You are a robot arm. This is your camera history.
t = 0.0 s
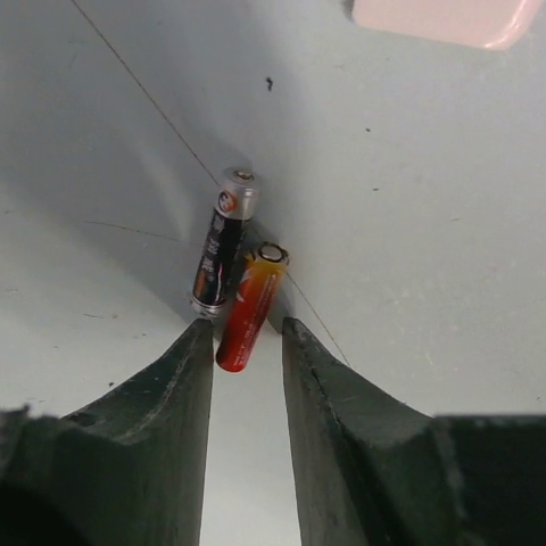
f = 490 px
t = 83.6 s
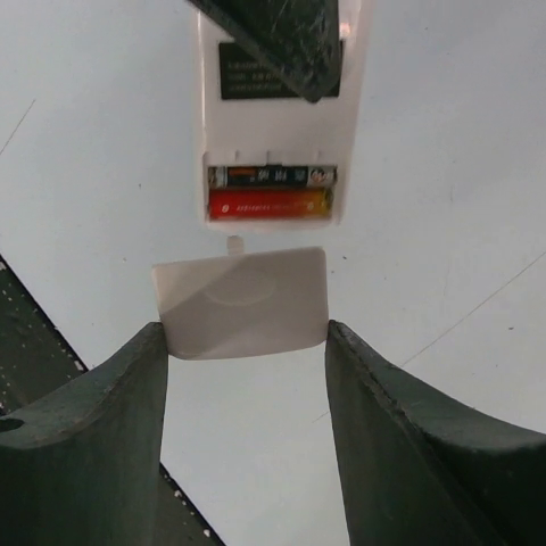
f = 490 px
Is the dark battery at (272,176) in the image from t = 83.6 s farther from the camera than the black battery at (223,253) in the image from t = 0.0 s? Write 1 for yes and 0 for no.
1
